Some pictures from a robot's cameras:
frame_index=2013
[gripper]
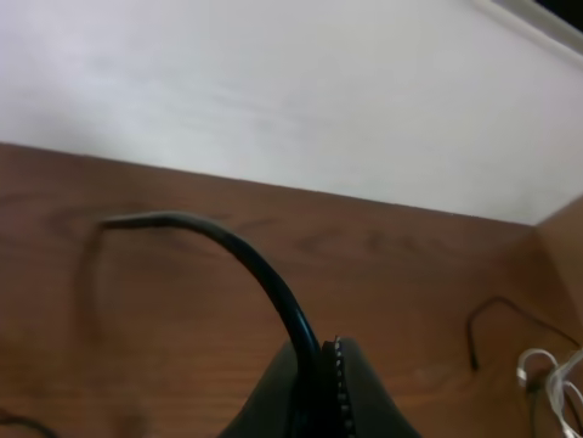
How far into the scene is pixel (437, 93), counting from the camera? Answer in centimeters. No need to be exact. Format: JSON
{"answer_cm": 53}
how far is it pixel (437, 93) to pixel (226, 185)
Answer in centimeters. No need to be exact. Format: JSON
{"answer_cm": 33}
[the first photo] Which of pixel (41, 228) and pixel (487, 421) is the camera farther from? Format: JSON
{"answer": "pixel (487, 421)"}
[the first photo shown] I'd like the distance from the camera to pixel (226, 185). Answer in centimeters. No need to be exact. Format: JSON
{"answer_cm": 59}
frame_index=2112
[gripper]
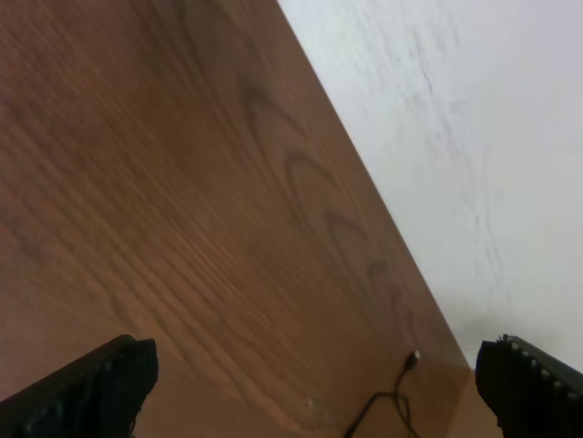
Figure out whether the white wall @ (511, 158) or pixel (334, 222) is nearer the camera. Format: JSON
{"answer": "white wall @ (511, 158)"}
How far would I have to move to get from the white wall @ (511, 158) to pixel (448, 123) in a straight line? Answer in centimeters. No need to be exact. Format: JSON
{"answer_cm": 8}
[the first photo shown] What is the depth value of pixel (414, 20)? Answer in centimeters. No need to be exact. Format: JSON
{"answer_cm": 43}
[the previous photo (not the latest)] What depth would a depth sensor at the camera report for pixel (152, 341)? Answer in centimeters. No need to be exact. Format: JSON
{"answer_cm": 44}
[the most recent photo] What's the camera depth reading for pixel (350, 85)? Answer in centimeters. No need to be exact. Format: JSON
{"answer_cm": 48}
